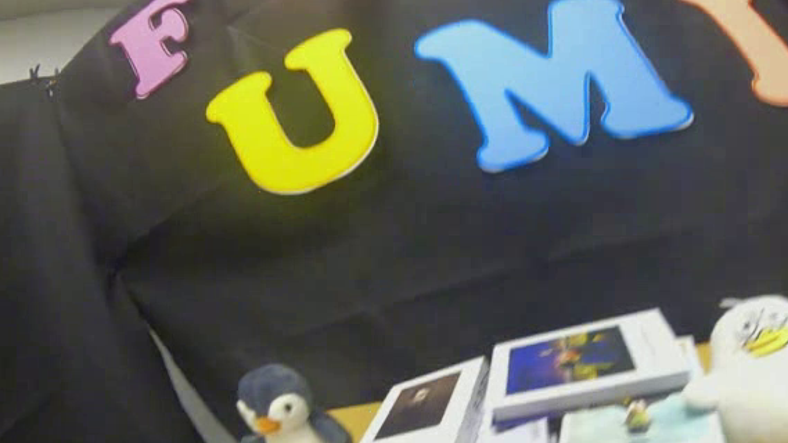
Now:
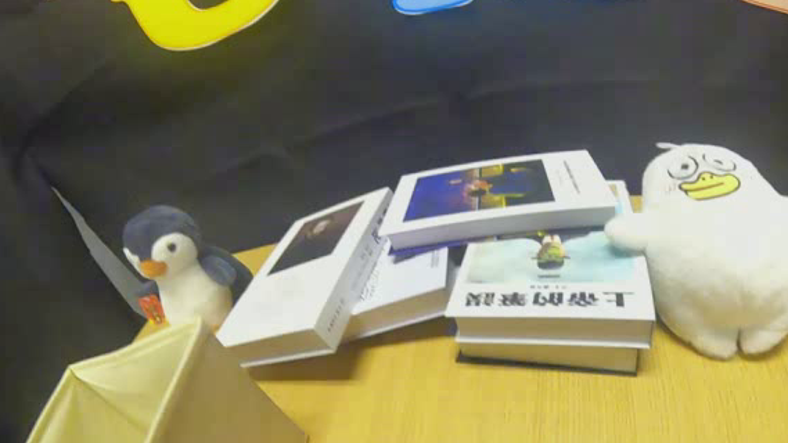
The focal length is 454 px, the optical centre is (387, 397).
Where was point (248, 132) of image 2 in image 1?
[345, 292]
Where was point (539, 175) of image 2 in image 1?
[619, 342]
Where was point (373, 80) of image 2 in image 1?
[461, 248]
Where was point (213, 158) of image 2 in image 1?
[311, 315]
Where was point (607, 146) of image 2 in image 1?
[672, 296]
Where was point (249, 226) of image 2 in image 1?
[345, 385]
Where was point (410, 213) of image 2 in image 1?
[510, 387]
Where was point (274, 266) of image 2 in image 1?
[380, 431]
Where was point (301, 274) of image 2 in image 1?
out of view
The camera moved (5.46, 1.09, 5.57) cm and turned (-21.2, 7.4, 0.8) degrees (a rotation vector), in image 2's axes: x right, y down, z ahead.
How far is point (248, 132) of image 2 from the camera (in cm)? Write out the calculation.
In image 1: (345, 292)
Lens distortion: too large to triangulate
Depth by eye ≈ 63.2 cm
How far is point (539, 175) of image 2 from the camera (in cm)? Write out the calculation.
In image 1: (619, 342)
Lens distortion: too large to triangulate
Depth by eye ≈ 43.5 cm
